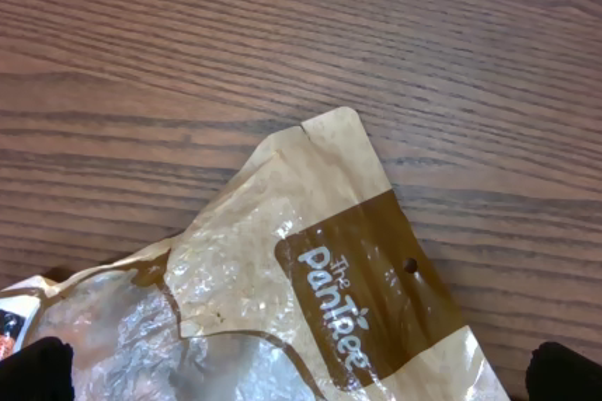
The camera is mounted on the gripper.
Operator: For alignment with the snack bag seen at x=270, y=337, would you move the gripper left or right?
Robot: left
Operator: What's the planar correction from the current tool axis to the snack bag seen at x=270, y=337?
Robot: 1.8cm to the left, 6.5cm down
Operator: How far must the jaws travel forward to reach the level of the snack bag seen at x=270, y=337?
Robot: about 8.1cm
